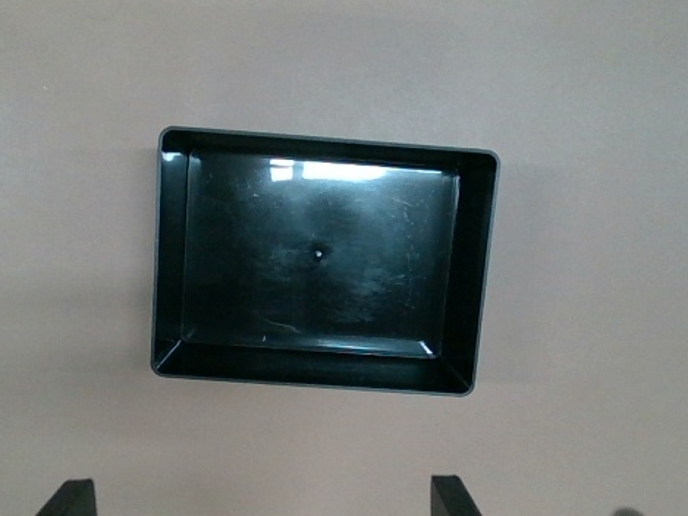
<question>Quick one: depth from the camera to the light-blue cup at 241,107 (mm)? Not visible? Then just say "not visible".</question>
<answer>not visible</answer>
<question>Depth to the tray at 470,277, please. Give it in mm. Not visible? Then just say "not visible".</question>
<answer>613 mm</answer>
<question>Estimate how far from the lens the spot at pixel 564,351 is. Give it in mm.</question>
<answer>676 mm</answer>
